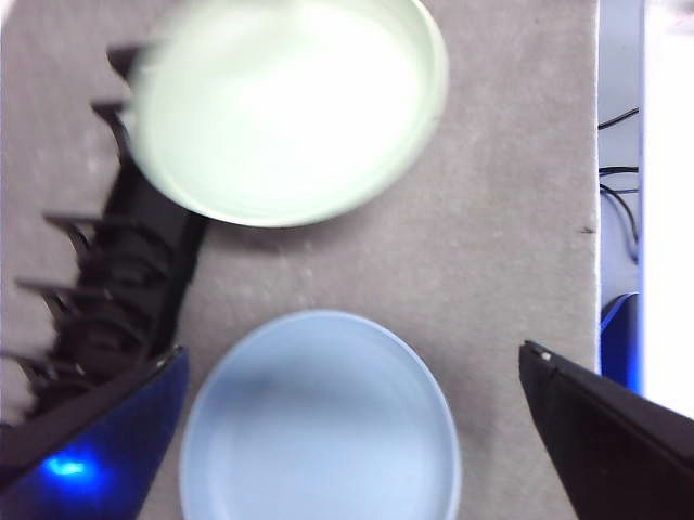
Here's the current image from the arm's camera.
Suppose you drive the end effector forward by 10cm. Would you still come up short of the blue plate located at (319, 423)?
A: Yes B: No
A
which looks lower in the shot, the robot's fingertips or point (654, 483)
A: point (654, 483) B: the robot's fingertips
A
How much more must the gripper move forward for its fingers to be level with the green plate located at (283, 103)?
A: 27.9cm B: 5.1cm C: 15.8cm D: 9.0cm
A
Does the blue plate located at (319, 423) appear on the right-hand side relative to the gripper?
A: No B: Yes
A
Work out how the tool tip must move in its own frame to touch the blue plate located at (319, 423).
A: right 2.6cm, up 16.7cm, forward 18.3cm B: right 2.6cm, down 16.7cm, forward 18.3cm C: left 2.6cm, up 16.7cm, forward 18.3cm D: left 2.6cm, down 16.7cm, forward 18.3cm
D
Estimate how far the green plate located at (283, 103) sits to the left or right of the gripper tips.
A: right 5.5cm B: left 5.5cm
B
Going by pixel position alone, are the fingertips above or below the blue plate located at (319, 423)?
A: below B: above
B
